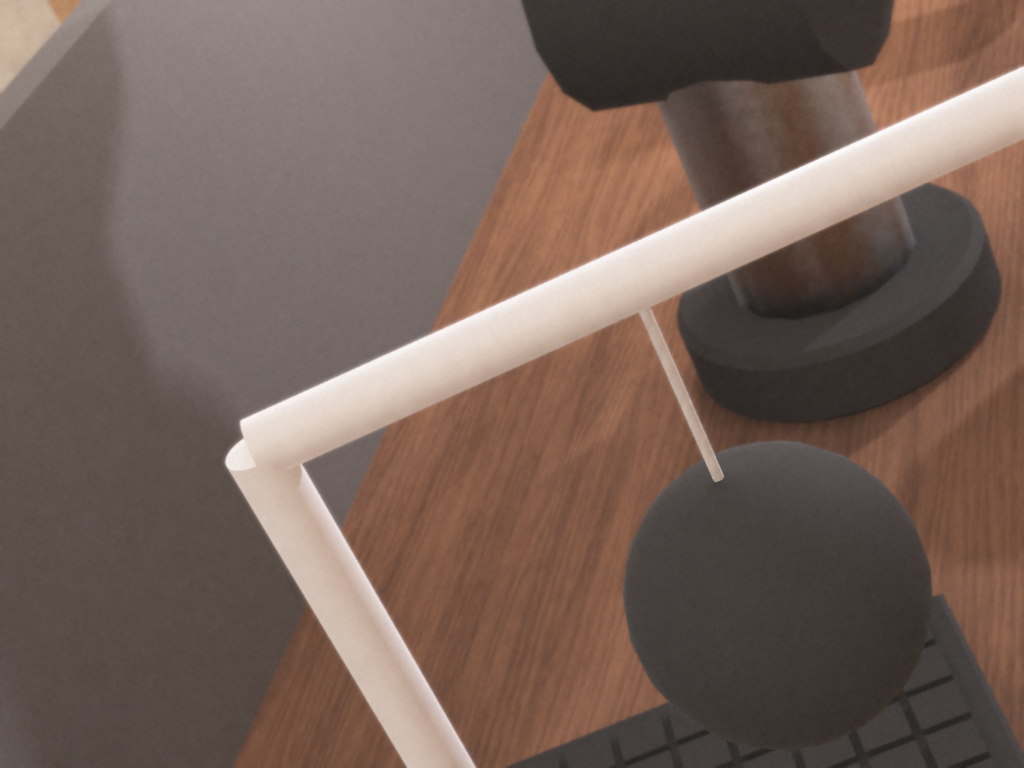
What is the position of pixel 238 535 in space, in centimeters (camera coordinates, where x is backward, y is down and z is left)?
(-81.4, 6.2, 11.2)

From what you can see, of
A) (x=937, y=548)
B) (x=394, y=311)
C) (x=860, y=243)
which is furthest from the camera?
(x=394, y=311)

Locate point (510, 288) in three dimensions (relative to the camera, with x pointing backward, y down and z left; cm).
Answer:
(-100.9, -4.8, 0.1)

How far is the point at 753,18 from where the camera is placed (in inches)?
28.19

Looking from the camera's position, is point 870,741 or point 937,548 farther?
point 937,548

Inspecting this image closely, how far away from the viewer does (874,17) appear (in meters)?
0.759

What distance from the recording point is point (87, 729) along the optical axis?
70.4cm

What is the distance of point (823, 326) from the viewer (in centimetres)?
80.1

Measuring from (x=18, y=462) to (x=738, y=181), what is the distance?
294 millimetres

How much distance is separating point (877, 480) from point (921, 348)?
1.433 feet

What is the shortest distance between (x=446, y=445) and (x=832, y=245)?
21.4 centimetres

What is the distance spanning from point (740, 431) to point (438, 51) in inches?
13.62

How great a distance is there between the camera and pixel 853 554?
345mm

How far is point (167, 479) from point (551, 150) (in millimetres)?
416

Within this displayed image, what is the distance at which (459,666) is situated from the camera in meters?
0.775

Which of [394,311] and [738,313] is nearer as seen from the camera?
[738,313]

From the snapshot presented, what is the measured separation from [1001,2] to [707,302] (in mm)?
311

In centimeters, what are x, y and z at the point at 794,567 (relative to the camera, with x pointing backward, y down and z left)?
(-34.2, 3.2, -4.9)

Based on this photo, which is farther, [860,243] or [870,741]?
[860,243]

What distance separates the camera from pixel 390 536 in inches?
34.20

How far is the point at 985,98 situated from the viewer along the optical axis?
32.6 cm

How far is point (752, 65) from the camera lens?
73.7 cm

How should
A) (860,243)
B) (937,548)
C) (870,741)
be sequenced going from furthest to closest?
(860,243) > (937,548) > (870,741)
